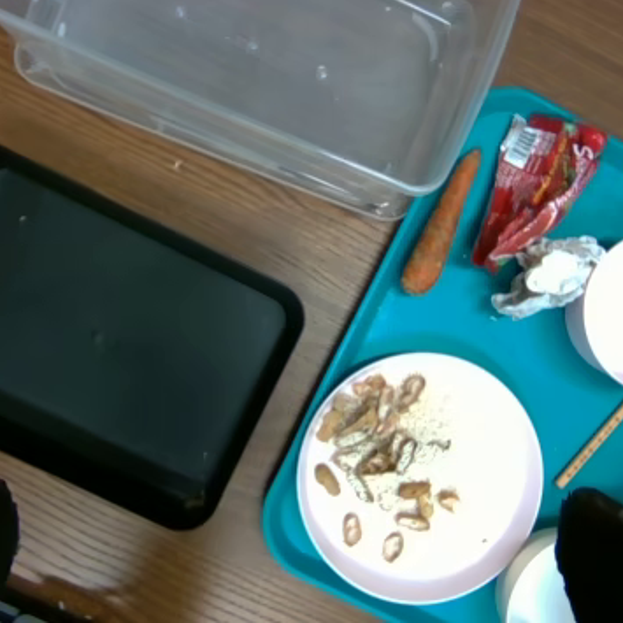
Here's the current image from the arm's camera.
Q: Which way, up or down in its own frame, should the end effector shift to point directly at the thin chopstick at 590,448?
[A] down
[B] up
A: [A] down
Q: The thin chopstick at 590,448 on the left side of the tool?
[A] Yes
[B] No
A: [B] No
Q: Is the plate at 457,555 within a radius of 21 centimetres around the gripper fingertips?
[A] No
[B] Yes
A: [A] No
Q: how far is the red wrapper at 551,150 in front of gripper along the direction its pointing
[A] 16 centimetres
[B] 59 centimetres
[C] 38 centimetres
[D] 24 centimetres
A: [C] 38 centimetres
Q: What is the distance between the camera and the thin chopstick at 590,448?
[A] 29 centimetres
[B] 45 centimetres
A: [B] 45 centimetres
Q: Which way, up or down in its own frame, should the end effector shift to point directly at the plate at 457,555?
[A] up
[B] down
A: [B] down
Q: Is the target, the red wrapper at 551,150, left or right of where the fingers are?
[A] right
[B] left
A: [A] right
